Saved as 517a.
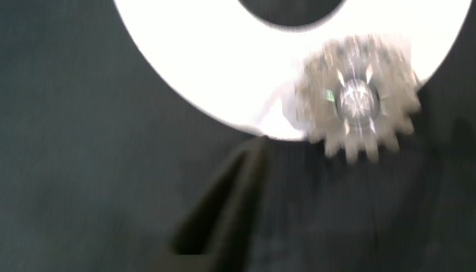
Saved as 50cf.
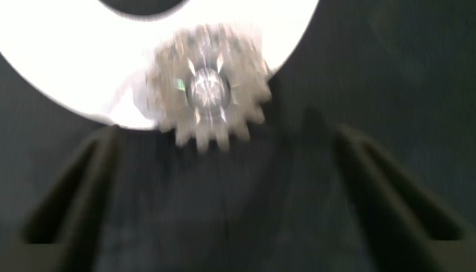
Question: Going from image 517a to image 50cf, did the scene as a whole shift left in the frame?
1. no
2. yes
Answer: 2.

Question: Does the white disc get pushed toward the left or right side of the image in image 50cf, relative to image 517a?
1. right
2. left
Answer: 2.

